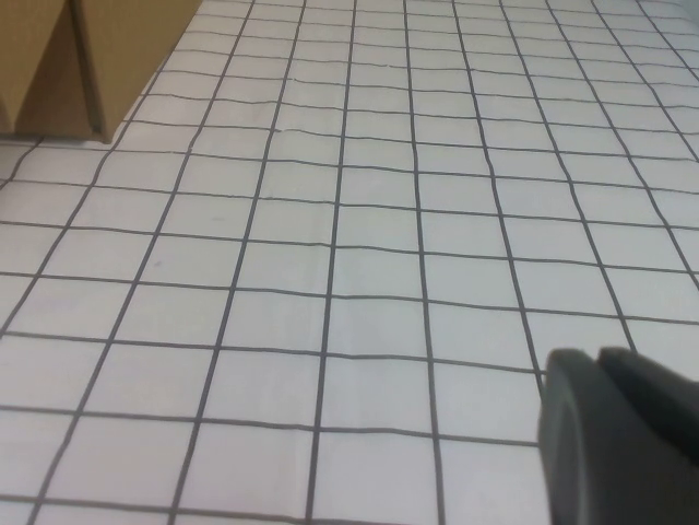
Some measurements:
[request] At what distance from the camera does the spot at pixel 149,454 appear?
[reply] 252mm
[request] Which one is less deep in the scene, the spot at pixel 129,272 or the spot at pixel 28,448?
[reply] the spot at pixel 28,448
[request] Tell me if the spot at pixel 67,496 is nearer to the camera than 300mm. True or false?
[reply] true
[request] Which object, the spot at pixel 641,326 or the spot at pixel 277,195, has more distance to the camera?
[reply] the spot at pixel 277,195
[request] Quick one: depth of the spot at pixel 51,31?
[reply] 362mm
